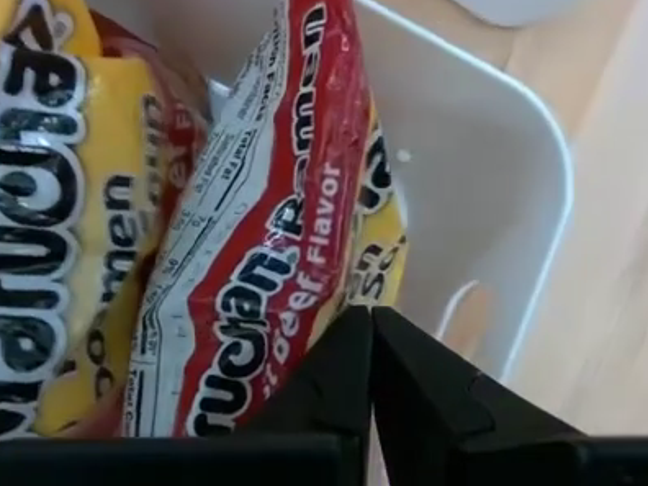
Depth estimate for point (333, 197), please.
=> 9.3 centimeters
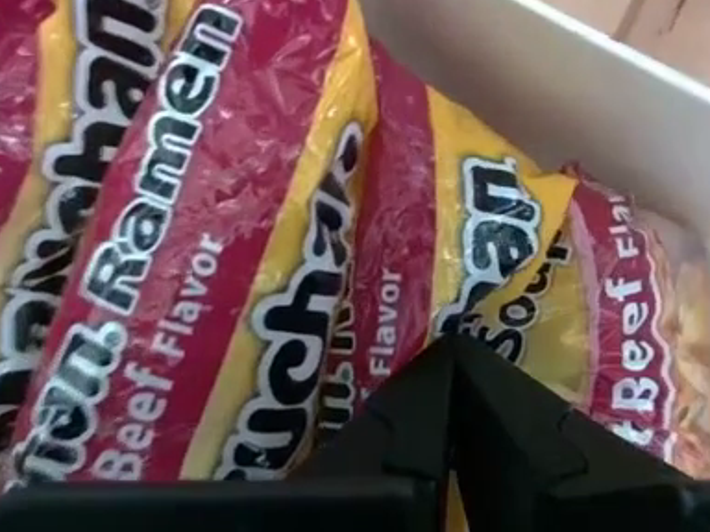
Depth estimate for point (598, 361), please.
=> 10.6 centimeters
